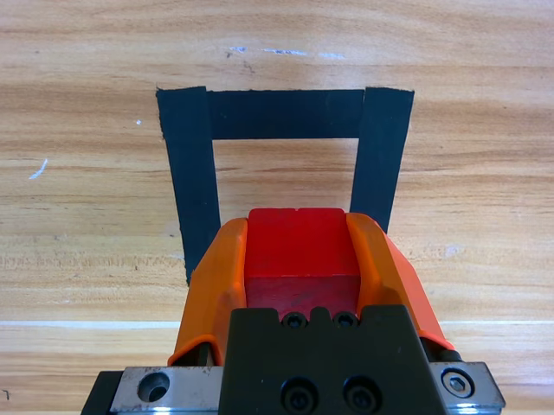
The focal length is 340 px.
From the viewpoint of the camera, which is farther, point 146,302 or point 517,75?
point 146,302

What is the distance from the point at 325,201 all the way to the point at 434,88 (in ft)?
0.211

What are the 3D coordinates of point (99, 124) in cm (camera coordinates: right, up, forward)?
(-7.4, 3.6, 14.1)

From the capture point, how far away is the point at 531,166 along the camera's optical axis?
151mm

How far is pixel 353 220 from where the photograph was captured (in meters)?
0.133

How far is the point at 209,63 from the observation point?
130 millimetres

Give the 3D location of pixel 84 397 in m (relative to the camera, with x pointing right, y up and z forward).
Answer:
(-0.134, -0.131, 0.235)

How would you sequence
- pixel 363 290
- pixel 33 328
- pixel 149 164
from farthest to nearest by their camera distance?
pixel 33 328
pixel 149 164
pixel 363 290

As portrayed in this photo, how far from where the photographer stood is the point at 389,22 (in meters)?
0.123

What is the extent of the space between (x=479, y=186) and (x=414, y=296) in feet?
0.294

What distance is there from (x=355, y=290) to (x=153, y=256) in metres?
0.109

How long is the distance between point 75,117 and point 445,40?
0.488 ft

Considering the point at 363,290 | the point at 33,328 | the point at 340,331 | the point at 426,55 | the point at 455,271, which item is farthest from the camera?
the point at 33,328

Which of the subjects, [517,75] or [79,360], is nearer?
[517,75]

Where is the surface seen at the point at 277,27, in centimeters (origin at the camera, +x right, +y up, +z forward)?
(0.0, 6.7, 12.4)

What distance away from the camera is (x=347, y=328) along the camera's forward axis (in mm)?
69

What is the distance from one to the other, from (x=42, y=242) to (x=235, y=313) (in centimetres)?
14.7

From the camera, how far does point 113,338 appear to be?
205 mm

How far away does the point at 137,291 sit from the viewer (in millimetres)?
187

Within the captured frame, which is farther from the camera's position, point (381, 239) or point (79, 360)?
point (79, 360)

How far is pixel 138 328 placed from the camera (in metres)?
0.201

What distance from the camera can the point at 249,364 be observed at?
62mm

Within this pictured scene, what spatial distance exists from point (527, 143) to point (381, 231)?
0.082 m
